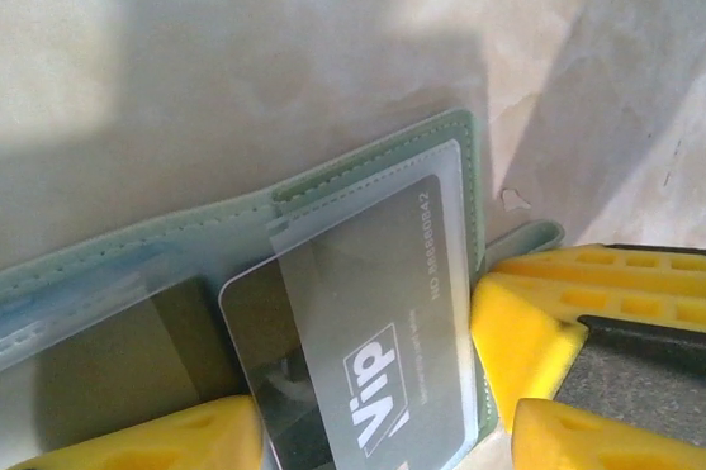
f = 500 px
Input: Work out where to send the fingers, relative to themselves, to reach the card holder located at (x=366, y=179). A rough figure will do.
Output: Move the gripper 0 cm to the left, 4 cm up and 3 cm forward.
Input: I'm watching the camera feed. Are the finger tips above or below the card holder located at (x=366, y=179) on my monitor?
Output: The finger tips appear below the card holder located at (x=366, y=179) in the picture.
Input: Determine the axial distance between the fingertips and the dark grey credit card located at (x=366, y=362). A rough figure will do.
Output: 2 cm forward.
